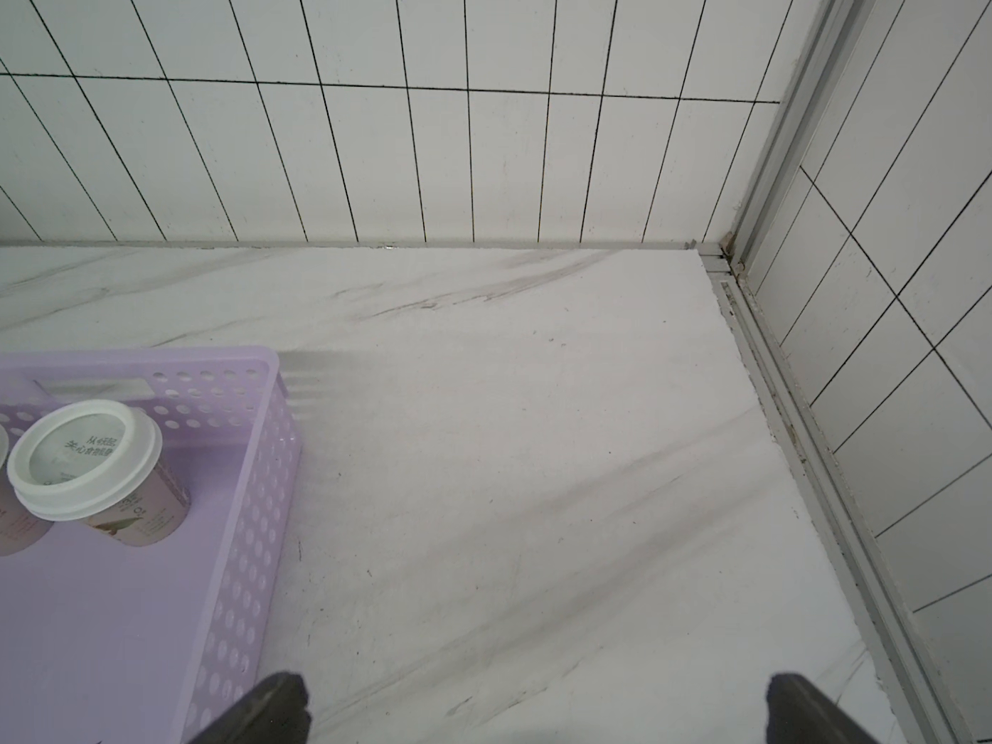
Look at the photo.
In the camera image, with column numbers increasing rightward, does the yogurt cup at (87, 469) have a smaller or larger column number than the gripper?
smaller
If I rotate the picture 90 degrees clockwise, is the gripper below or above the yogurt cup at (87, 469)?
below
